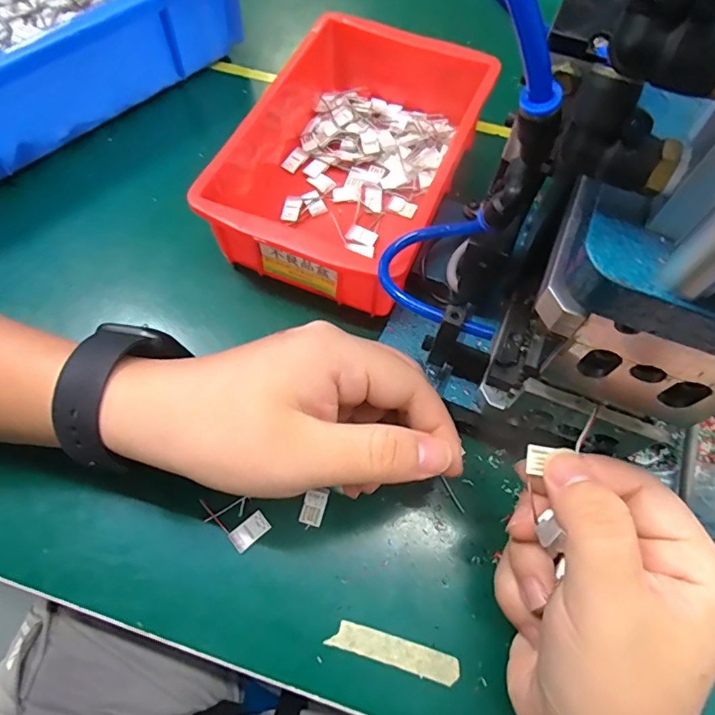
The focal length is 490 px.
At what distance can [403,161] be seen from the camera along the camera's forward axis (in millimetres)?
357

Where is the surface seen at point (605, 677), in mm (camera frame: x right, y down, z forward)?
(80, 103, 159)

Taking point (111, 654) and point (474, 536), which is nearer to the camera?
point (474, 536)

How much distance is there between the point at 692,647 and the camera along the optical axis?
16.0cm

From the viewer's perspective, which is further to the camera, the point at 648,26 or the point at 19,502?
the point at 19,502

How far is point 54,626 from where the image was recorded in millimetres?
401

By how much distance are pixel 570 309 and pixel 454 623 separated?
17.2 cm

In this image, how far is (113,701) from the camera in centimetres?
39.6

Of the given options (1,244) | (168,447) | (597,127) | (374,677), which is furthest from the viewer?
(1,244)

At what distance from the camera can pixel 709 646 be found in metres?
0.164

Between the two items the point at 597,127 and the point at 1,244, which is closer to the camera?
the point at 597,127

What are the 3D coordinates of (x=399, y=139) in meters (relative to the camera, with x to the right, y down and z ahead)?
(0.031, -0.162, 0.365)

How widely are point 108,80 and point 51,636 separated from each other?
1.420 feet

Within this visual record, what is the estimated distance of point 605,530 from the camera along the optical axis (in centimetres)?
16.4

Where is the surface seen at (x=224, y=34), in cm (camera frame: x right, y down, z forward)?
(-10.7, -26.2, 39.7)

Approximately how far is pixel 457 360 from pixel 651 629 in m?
0.141

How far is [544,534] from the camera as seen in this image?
0.198 metres

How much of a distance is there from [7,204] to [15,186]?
1.7 cm

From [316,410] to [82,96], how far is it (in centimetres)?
31.0

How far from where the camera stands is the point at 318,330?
0.651 ft

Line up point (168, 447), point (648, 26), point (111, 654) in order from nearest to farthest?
point (648, 26)
point (168, 447)
point (111, 654)

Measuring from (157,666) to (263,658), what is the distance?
0.246m

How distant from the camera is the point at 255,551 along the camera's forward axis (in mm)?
257
